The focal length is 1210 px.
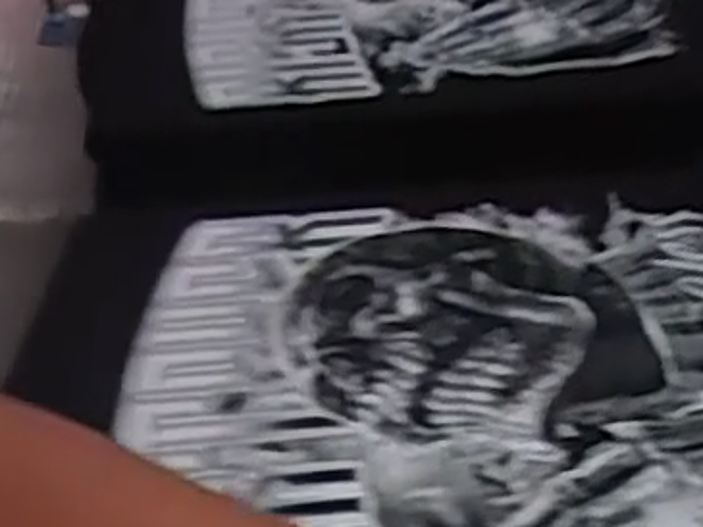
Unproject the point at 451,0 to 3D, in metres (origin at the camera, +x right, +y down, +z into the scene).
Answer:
(0.083, -0.218, 0.991)

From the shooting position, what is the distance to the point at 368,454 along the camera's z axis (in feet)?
2.15

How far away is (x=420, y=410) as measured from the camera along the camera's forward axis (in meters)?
0.68

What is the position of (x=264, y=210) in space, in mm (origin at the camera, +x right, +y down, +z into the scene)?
(-58, -36, 817)

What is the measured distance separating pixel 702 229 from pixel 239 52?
418 mm

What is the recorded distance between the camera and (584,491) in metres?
0.62

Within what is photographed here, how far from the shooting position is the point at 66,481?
0.33 metres

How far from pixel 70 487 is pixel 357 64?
26.23 inches

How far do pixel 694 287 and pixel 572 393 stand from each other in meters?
0.12

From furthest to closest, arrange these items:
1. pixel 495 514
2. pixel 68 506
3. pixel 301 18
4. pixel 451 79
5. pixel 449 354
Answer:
pixel 301 18 > pixel 451 79 > pixel 449 354 > pixel 495 514 > pixel 68 506

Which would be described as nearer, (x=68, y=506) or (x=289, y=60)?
(x=68, y=506)

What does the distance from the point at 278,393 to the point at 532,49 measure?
1.350 feet

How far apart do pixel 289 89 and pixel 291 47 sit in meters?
0.04

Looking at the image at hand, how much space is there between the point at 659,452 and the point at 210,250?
319mm

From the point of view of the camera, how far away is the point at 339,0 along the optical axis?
41.83 inches

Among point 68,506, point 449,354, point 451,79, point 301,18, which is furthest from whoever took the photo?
point 301,18

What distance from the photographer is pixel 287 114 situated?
953 mm

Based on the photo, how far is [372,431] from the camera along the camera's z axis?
67.0 cm

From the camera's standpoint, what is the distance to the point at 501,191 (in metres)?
0.81

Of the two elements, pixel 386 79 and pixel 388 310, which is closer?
pixel 388 310

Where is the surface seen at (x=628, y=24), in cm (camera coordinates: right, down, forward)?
(22.8, -19.7, 97.4)

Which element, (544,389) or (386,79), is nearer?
(544,389)

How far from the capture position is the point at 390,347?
716 millimetres
